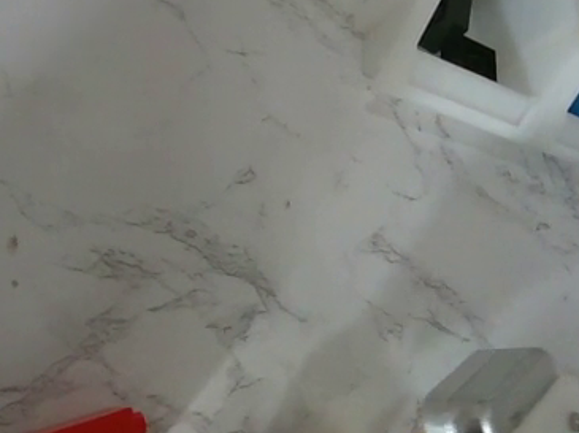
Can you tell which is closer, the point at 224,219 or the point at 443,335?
the point at 224,219

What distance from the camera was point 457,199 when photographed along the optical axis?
1.285 feet

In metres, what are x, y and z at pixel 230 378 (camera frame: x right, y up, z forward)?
(-0.027, -0.074, 0.287)

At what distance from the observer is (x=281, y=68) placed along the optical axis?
349 millimetres

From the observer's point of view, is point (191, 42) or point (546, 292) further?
point (546, 292)

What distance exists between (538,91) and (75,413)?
1.038ft

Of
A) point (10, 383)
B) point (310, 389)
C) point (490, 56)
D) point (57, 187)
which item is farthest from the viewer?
point (490, 56)

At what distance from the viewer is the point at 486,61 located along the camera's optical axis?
0.401 meters

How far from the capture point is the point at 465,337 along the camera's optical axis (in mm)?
365

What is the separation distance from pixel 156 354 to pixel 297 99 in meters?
0.161

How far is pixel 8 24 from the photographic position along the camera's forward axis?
27.6 centimetres

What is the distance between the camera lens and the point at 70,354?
25.4cm

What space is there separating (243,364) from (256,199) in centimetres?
8.2

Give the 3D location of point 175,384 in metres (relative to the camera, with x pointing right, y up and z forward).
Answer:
(-0.050, -0.073, 0.273)

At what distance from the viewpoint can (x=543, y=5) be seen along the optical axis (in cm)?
39.5

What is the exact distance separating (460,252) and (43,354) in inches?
9.63

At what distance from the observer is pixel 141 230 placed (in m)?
0.284

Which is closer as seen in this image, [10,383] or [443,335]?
[10,383]

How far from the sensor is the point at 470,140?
1.353ft

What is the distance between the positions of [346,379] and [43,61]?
21.2cm

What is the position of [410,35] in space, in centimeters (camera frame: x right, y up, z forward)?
(6.5, 9.7, 33.1)

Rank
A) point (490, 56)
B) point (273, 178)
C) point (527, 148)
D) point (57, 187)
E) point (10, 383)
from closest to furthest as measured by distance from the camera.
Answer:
point (10, 383)
point (57, 187)
point (273, 178)
point (490, 56)
point (527, 148)

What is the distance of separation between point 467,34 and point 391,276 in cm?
19.5
